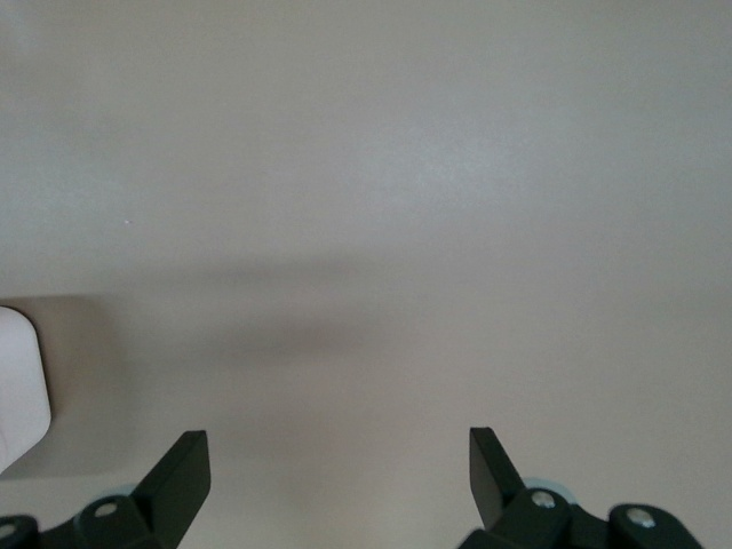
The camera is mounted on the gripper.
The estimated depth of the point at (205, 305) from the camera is 57.8 centimeters.
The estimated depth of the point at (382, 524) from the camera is 62.0 centimeters.
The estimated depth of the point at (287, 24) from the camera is 52.5 centimeters.
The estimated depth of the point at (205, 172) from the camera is 55.2 centimeters.
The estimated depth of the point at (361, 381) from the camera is 58.9 centimeters.
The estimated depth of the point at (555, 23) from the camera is 51.9 centimeters.
